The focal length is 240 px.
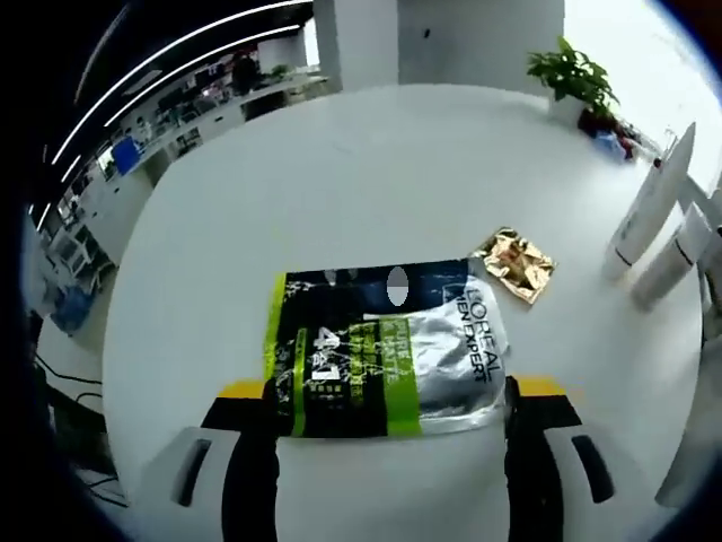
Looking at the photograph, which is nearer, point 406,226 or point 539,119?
point 406,226

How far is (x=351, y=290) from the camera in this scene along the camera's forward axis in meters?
0.16

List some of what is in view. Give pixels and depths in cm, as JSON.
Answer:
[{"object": "white bench", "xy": [361, 169], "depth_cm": 26.7}, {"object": "flat sachet", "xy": [384, 348], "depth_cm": 13.6}]

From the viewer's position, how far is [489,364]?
0.421 ft

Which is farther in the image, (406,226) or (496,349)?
(406,226)

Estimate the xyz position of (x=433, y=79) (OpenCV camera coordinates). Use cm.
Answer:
(60.2, -240.1, 210.4)

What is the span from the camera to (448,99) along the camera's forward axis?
0.56 m

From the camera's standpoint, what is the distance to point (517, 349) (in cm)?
13.3

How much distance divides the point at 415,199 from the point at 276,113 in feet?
2.23

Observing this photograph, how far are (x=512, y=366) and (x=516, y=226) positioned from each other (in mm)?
136

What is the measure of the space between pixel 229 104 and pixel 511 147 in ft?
7.52

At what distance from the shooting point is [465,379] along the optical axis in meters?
0.12

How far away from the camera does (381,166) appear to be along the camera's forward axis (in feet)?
0.89

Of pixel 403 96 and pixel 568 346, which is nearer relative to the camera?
pixel 568 346

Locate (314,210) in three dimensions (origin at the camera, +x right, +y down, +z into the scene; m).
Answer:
(-0.069, -0.067, 0.223)

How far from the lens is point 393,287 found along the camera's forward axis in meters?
0.16

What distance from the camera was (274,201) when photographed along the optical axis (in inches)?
9.44

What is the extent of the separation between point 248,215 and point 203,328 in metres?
0.14
